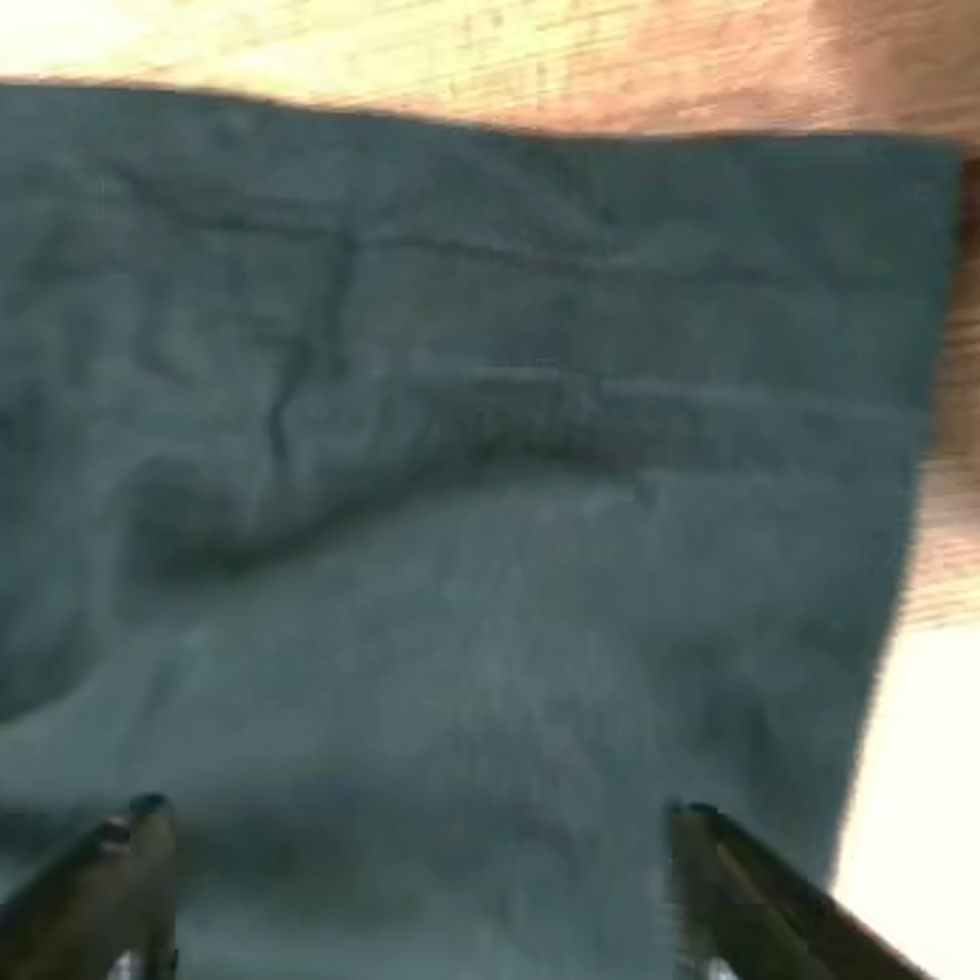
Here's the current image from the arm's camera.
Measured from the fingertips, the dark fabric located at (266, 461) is 4in away.
